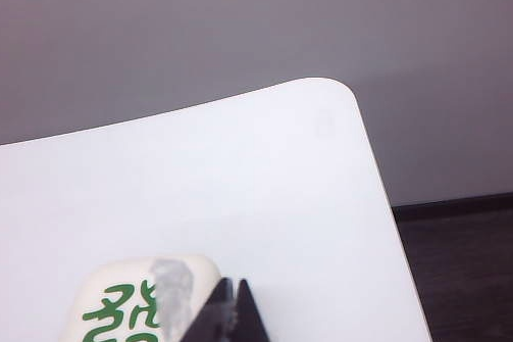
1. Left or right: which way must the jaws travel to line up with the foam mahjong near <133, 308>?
Left.
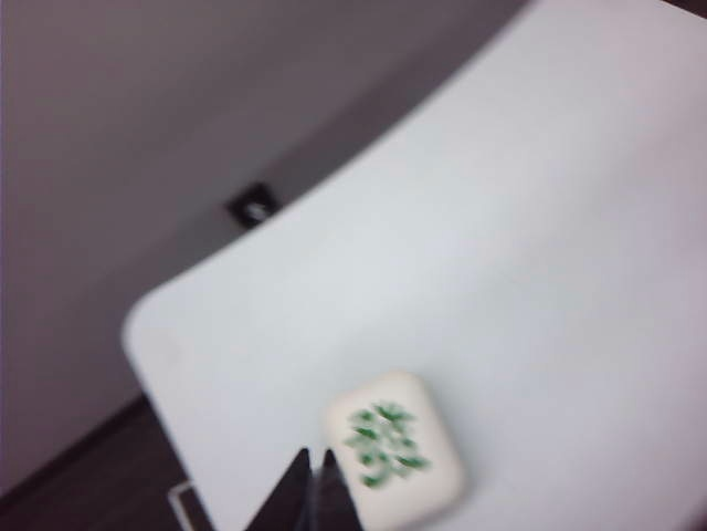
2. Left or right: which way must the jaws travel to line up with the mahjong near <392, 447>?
Right.
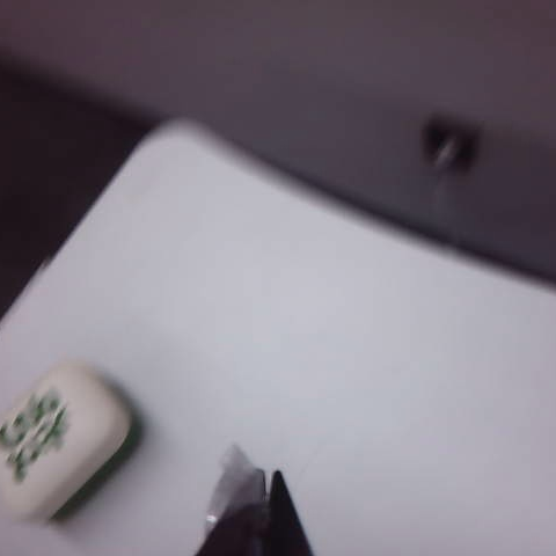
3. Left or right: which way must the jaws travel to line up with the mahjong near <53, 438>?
Left.
